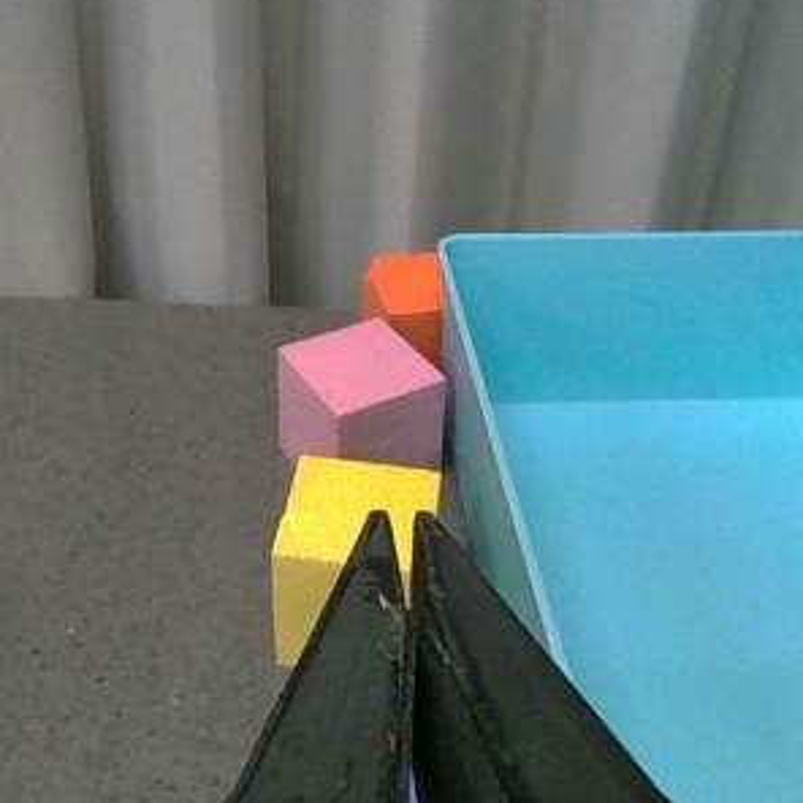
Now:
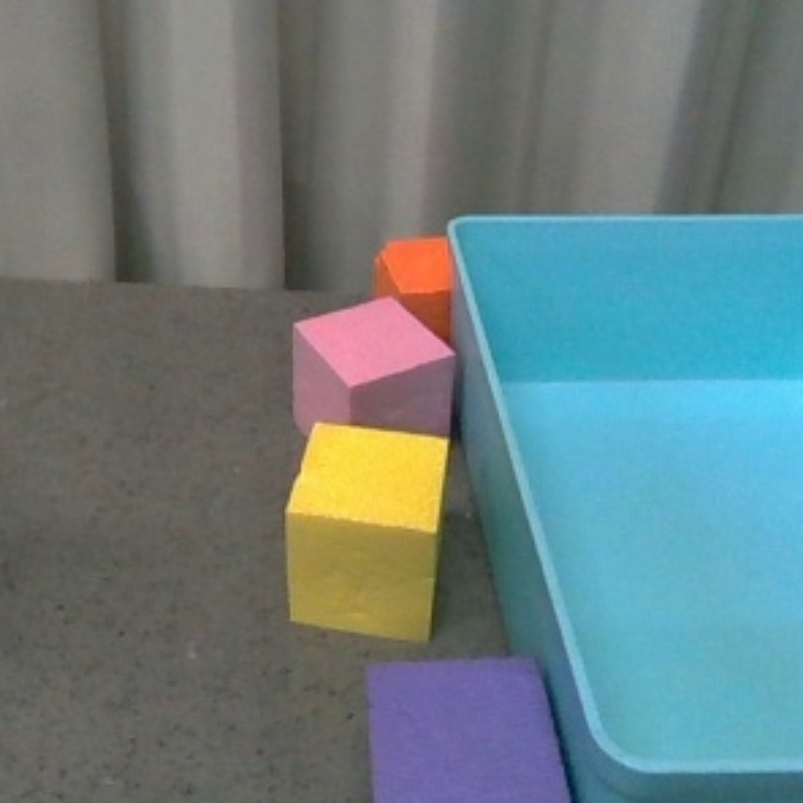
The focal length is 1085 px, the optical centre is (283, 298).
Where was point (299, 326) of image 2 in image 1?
[285, 350]
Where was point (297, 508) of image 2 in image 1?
[283, 549]
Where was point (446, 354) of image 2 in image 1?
[437, 379]
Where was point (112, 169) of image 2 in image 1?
[90, 182]
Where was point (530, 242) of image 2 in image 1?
[523, 260]
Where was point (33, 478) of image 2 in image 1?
[9, 511]
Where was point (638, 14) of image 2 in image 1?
[632, 22]
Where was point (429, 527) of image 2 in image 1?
hidden
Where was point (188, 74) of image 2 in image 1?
[167, 85]
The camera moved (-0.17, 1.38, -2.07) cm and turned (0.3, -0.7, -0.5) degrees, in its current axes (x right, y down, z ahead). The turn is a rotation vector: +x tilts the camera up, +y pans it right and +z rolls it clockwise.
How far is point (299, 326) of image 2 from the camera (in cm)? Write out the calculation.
Match in image 1: (285, 350)
Lens distortion: small
With the camera's turn undone = (285, 350) rotated by (-0.3, 0.7, 0.5) degrees = (298, 356)
Shift in y = 356 - 326 = 30 px
Pixels from centre = 356 - 298 = 58 px
Depth = (focal length × move down - pixels from centre × move ahead) / shift = (1085 × 1.38 - 58 × (-2.07)) / 30 = (1497.3 - (-120.06)) / 30 = 1617.36 / 30 = 53.9 cm
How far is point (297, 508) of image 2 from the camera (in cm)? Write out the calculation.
Match in image 1: (283, 549)
Lens distortion: small
With the camera's turn undone = (283, 549) rotated by (-0.3, 0.7, 0.5) degrees = (294, 555)
Shift in y = 555 - 508 = 47 px
Pixels from centre = 555 - 298 = 257 px
Depth = (focal length × move down - pixels from centre × move ahead) / shift = (1085 × 1.38 - 257 × (-2.07)) / 47 = (1497.3 - (-531.99)) / 47 = 2029.29 / 47 = 43.2 cm
